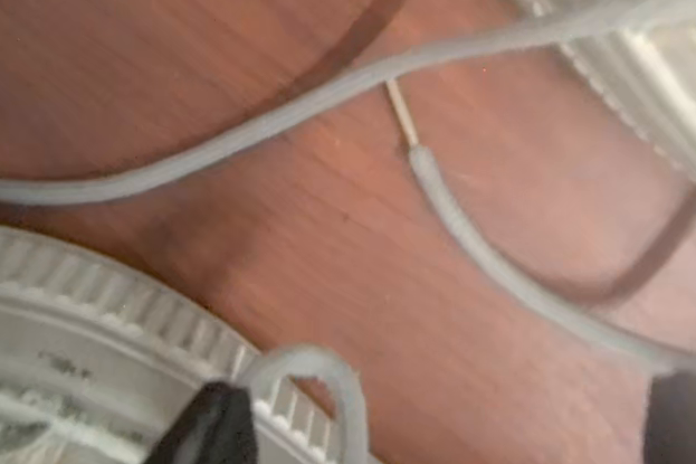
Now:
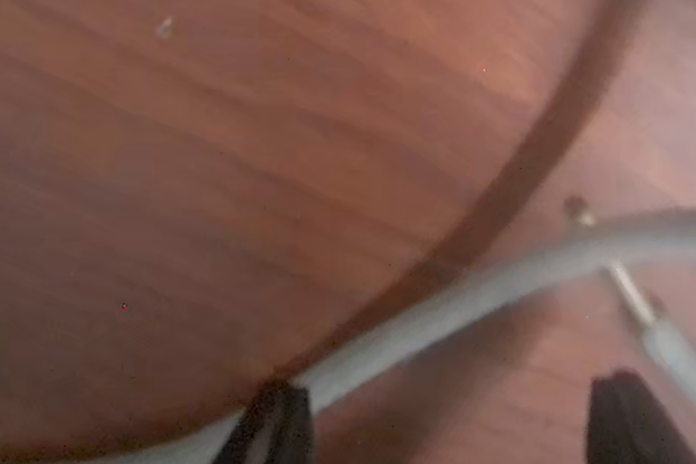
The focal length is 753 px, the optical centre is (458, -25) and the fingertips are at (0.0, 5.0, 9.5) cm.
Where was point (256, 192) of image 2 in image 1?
[197, 21]
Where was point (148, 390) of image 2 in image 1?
[92, 141]
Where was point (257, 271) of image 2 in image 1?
[184, 73]
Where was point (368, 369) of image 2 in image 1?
[239, 142]
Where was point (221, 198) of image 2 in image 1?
[175, 21]
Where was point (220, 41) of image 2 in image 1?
out of view
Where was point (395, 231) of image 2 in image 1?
[274, 63]
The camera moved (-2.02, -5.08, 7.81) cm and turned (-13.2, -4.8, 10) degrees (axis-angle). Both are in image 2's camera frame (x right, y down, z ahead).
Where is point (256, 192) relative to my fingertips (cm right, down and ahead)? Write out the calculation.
Match in image 1: (197, 21)
Lens distortion: small
With the camera's turn undone = (197, 21) rotated by (13.2, 4.8, -10) degrees = (261, -113)
Parallax in y = -113 - 192 = -305 px
Pixels from centre = -113 - (-25) = -88 px
Depth = (focal length · move down - pixels from centre · move ahead) / parallax = (753 · (-5.08) - (-88) · 7.81) / (-305) = (-3825.24 - (-687.28)) / (-305) = -3137.96 / (-305) = 10.3 cm
Right of the camera ≈ -2.8 cm
Down from the camera ≈ 2.8 cm
From the fingertips = (right, down, depth) - fingertips = (-2.8, 2.8, 10.3) - (0.0, 5.0, 9.5) = (-2.8, -2.2, 0.8) cm
Would the fingertips close on that exact spot? no
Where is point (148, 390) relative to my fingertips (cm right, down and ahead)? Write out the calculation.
Match in image 1: (92, 141)
Lens distortion: small
With the camera's turn undone = (92, 141) rotated by (13.2, 4.8, -10) degrees = (194, 14)
Parallax in y = 14 - 390 = -376 px
Pixels from centre = 14 - (-25) = 39 px
Depth = (focal length · move down - pixels from centre · move ahead) / parallax = (753 · (-5.08) - 39 · 7.81) / (-376) = (-3825.24 - 304.59) / (-376) = -4129.83 / (-376) = 11.0 cm
Right of the camera ≈ -4.5 cm
Down from the camera ≈ 5.7 cm
From the fingertips = (right, down, depth) - fingertips = (-4.5, 5.7, 11.0) - (0.0, 5.0, 9.5) = (-4.5, 0.7, 1.5) cm
Would the fingertips close on that exact spot? maybe
